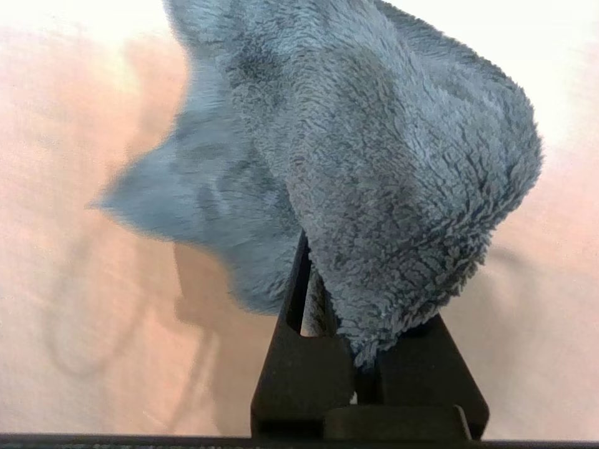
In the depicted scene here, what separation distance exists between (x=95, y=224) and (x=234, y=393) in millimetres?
116

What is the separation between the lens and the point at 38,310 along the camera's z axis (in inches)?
8.31

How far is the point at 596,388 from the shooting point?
207 millimetres

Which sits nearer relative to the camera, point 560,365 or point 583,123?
point 583,123

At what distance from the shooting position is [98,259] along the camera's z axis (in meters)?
0.199

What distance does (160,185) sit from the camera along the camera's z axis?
0.165 metres

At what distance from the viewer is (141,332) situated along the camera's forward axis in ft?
0.698

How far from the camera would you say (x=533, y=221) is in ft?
0.585

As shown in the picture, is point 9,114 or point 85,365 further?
point 85,365

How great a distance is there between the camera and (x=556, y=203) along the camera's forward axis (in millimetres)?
174

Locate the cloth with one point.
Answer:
(363, 169)

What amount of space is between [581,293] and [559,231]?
0.119ft

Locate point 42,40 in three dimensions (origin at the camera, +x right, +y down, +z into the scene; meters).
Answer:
(-0.103, -0.074, 0.164)

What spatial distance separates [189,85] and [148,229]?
62 mm

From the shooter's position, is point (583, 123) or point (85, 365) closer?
point (583, 123)

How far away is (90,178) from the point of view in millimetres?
184

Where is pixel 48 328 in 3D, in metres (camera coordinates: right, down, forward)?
(-0.131, 0.055, 0.215)
